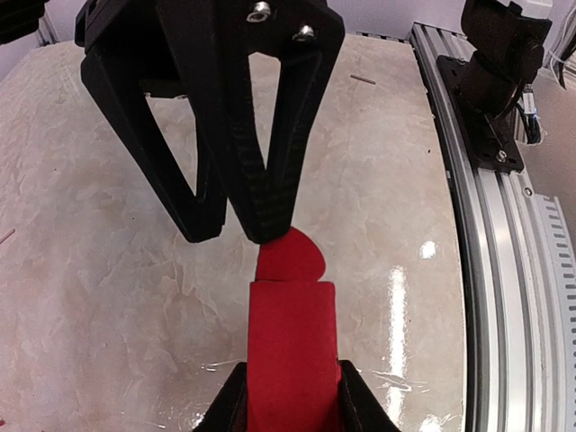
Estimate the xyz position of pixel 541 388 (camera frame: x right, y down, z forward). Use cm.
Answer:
(20.5, 13.9, 17.4)

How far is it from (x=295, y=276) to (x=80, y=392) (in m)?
0.20

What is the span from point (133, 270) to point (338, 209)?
0.555 ft

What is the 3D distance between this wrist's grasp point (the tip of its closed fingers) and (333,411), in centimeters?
2.5

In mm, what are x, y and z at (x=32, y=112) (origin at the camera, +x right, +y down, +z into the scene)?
(-354, -145, 322)

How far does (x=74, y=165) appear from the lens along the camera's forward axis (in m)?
0.27

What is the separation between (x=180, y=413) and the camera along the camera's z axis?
17.3 centimetres

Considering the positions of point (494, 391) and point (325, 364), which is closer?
point (325, 364)

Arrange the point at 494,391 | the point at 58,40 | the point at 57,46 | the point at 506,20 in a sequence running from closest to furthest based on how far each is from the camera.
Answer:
the point at 494,391
the point at 506,20
the point at 57,46
the point at 58,40

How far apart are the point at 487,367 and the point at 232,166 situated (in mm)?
236

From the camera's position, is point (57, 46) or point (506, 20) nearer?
point (506, 20)

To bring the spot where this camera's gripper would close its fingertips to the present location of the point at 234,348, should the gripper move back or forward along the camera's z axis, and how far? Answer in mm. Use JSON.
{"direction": "forward", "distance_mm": 104}

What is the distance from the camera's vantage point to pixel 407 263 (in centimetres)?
23.2

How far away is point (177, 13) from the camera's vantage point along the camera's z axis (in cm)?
6.0

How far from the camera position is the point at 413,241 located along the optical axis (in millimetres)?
241

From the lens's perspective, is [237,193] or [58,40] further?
[58,40]

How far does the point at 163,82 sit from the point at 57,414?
0.791 feet

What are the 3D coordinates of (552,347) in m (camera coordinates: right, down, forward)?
(0.225, 0.112, 0.189)

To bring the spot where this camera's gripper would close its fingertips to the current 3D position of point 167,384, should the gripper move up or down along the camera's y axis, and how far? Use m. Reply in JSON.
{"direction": "down", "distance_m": 0.062}

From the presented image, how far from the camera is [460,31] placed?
438mm

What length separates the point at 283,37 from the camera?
0.09 m

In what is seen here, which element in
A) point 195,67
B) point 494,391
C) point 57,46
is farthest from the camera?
point 57,46

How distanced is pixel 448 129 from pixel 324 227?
0.633ft

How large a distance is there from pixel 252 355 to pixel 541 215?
0.32 meters

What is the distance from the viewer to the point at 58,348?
0.610 ft

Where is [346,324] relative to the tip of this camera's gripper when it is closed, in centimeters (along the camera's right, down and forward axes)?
(3.8, 2.3, 11.4)

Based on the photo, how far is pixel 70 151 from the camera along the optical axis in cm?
28.3
